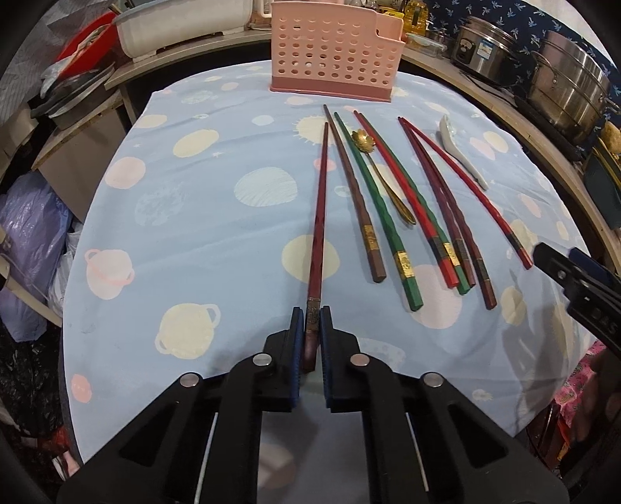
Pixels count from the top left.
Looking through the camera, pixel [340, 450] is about 4in away.
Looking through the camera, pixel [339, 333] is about 4in away.
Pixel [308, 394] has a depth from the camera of 4in.
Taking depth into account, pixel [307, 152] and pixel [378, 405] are 8in apart.
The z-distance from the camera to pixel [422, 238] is 6in.
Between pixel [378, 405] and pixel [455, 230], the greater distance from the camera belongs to pixel [455, 230].
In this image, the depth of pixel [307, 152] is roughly 8in.
